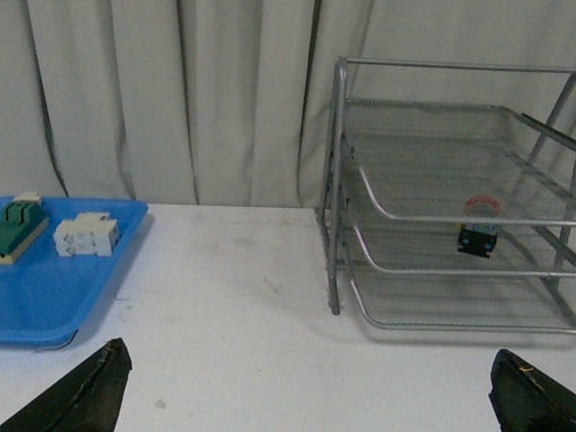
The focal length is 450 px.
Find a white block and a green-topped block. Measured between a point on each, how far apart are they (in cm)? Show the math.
White block: at (86, 234), depth ~ 61.0 cm
Green-topped block: at (12, 230), depth ~ 62.1 cm
Offset across the image ~ 10.7 cm
Depth offset = 62.1 - 61.0 = 1.1 cm
Total distance = sqrt(offset across the image**2 + depth offset**2) = sqrt(10.7**2 + 1.1**2) = 10.8 cm
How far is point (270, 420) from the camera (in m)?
0.400
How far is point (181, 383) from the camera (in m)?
0.435
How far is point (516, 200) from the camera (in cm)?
61.8
